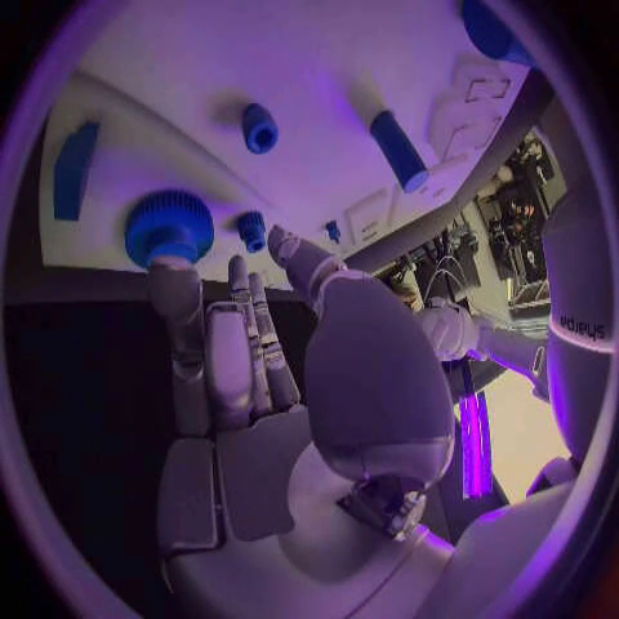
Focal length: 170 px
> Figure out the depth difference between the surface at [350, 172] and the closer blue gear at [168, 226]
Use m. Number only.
0.045
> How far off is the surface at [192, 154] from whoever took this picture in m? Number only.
0.066
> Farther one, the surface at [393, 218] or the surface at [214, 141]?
surface at [393, 218]
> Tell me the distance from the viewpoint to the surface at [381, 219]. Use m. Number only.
0.231
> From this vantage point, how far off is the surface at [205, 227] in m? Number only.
0.098
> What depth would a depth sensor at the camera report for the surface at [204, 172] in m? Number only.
0.079
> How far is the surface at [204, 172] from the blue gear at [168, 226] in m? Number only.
0.033
